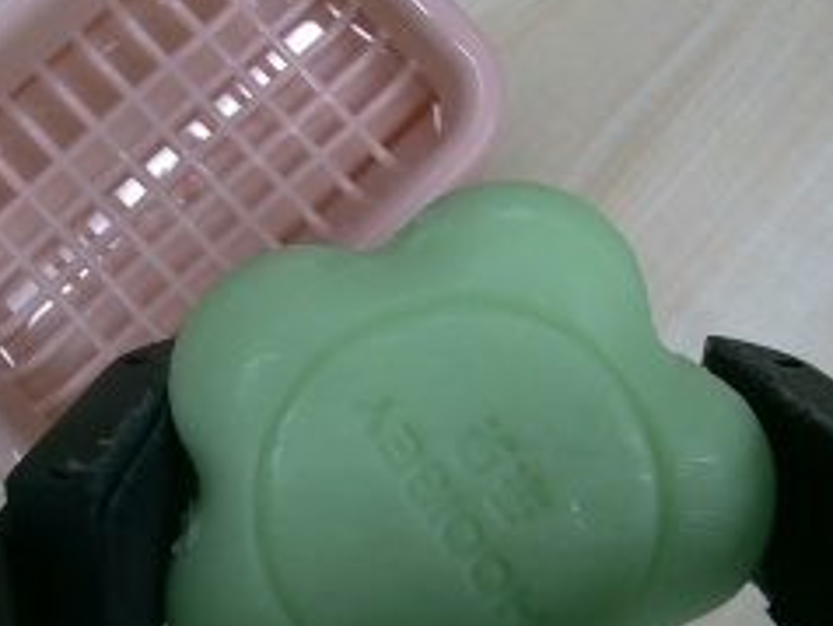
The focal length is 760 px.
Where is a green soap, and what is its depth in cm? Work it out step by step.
Position in the image: (484, 505)
Edges: (201, 472), (771, 472)
Size in the image = 771 − 201 = 570 px
Actual size ≈ 5.7 cm
Distance = focal length × actual size ÷ size in the image = 760 × 5.7 ÷ 570 = 7.6 cm
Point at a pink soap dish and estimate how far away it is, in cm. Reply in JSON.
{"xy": [211, 96], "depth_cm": 16.2}
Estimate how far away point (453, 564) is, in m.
0.070
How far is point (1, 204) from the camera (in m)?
0.155
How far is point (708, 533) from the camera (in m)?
0.073
